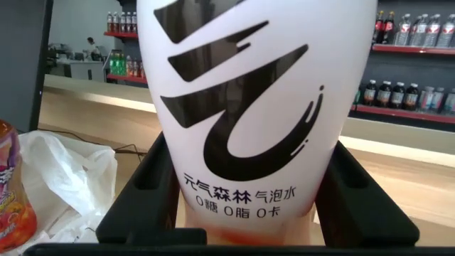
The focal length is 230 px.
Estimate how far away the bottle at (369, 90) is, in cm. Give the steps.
True size ~ 19.2 cm
Opposite edges: (367, 105), (372, 79)
Apparent size = sqrt((372 - 367)**2 + (105 - 79)**2) = 26 px
Distance = focal length * true size / apparent size = 230 * 19.2 / 26 = 169.8 cm
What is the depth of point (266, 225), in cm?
8.2
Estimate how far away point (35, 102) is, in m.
0.45
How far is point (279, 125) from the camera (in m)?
0.06
